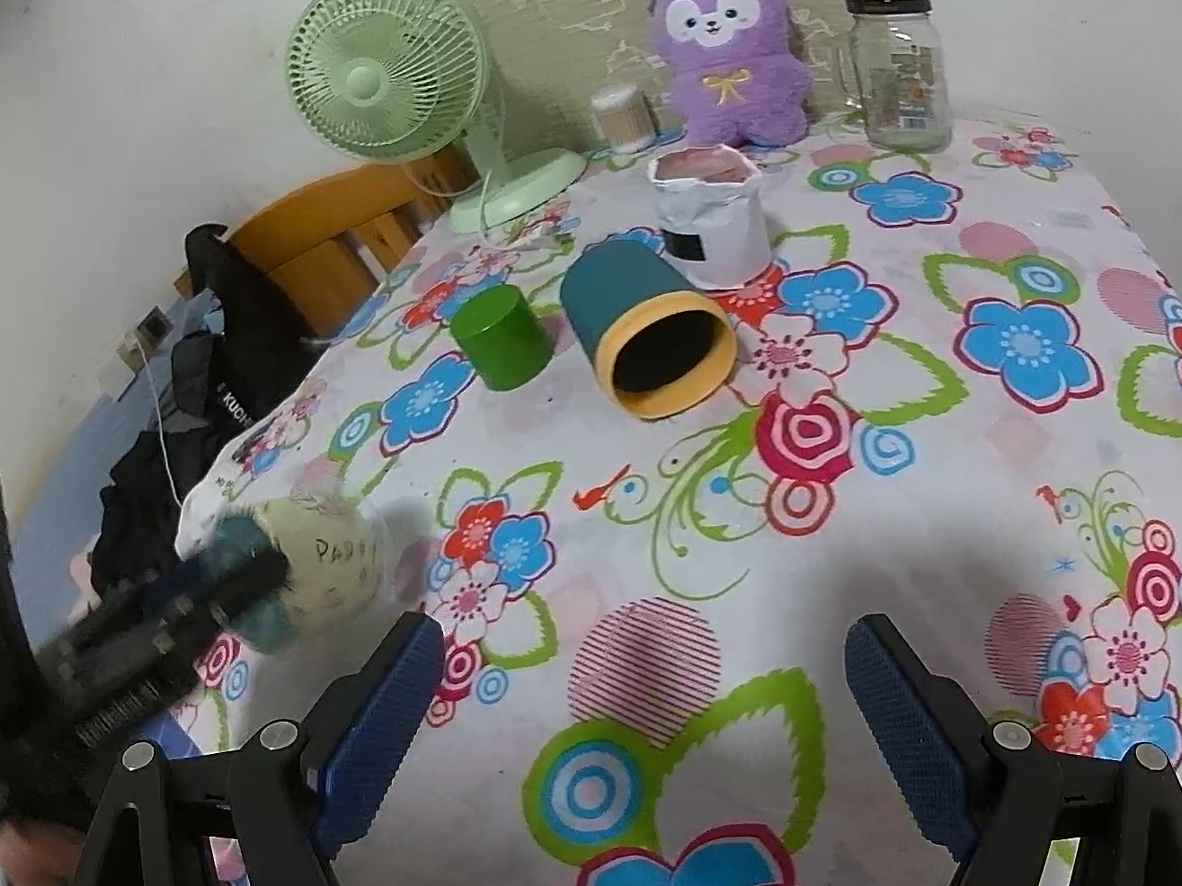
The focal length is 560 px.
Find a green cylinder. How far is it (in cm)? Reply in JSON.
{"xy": [495, 326], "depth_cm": 29.7}
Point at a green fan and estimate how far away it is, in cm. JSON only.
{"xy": [386, 63], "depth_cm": 35.1}
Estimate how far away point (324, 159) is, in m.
0.672
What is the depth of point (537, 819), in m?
0.169
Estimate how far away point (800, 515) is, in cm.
21.3
